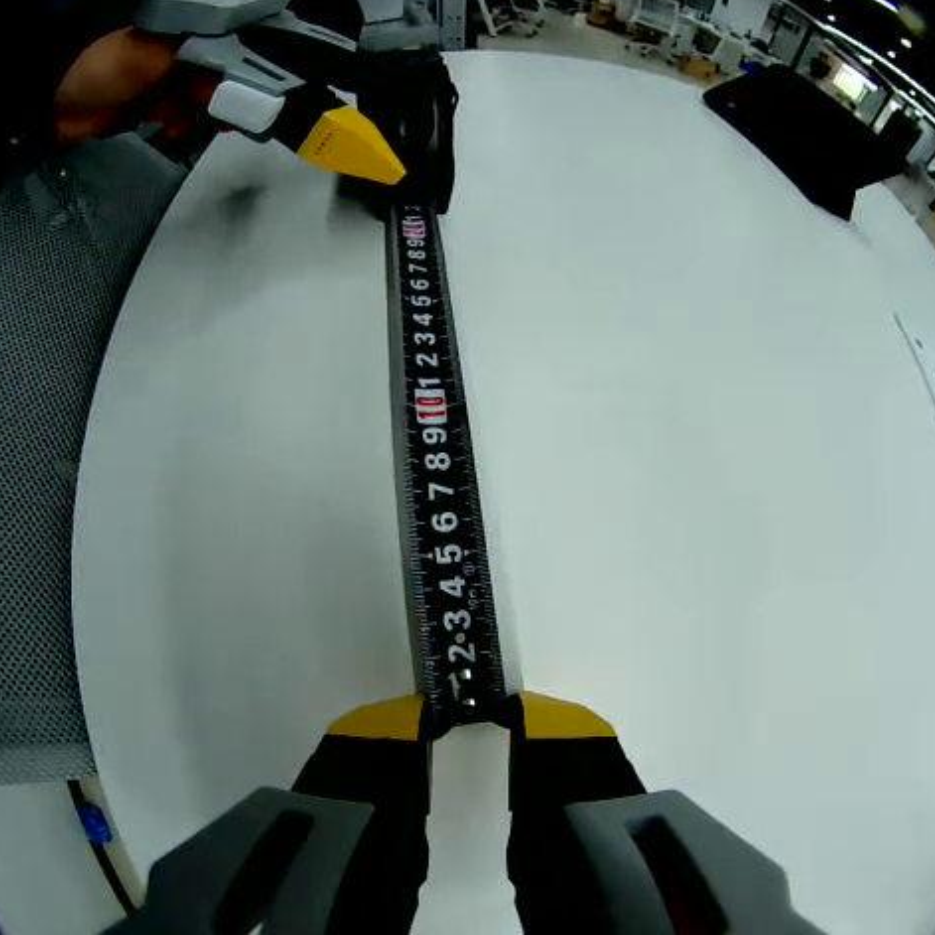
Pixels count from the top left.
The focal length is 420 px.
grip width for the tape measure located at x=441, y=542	23 mm.
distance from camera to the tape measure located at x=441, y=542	120 mm.
